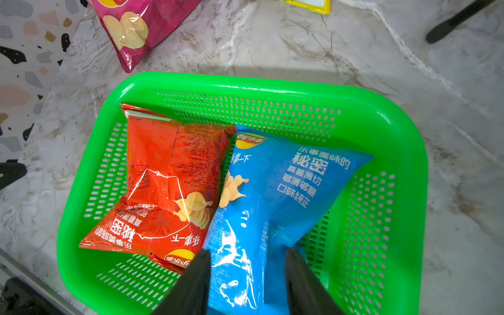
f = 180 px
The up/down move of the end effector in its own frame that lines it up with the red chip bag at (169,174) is 0.026 metres down.
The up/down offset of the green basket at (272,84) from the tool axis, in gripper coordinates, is 0.067 metres up.
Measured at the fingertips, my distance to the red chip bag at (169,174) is 0.155 metres.
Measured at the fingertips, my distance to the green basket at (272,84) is 0.159 metres.
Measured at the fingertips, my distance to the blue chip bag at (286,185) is 0.086 metres.
